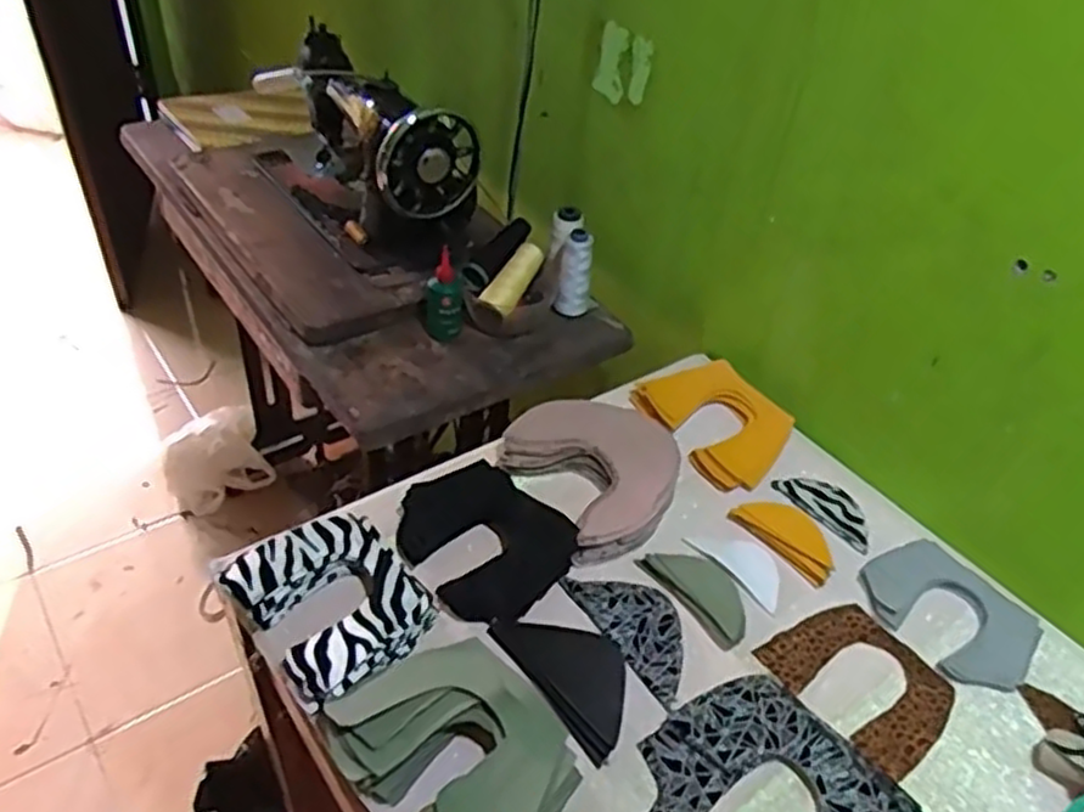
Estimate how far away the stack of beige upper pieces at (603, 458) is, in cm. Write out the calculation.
Edges: (498, 463), (681, 463)
Actual span ≈ 18.9 cm
Span in pixels = 681 - 498 = 183 px
Focal length ≈ 830 px
Depth = focal length · actual span / span in pixels = 830 · 18.9 / 183 = 85.7 cm
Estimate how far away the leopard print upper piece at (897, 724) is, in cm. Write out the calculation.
Edges: (796, 624), (933, 747)
Actual span ≈ 16.0 cm
Span in pixels = √((933 - 796)² + (747 - 624)²) = 184 px
Depth = focal length · actual span / span in pixels = 830 · 16.0 / 184 = 72.2 cm
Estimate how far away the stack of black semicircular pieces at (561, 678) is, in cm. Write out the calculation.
Edges: (495, 623), (606, 761)
Actual span ≈ 14.8 cm
Span in pixels = √((606 - 495)² + (761 - 623)²) = 177 px
Depth = focal length · actual span / span in pixels = 830 · 14.8 / 177 = 69.4 cm
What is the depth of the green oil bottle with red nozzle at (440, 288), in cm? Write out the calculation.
Edges: (443, 246), (443, 342)
Actual span ≈ 11.6 cm
Span in pixels = 342 - 246 = 96 px
Depth = focal length · actual span / span in pixels = 830 · 11.6 / 96 = 100.3 cm
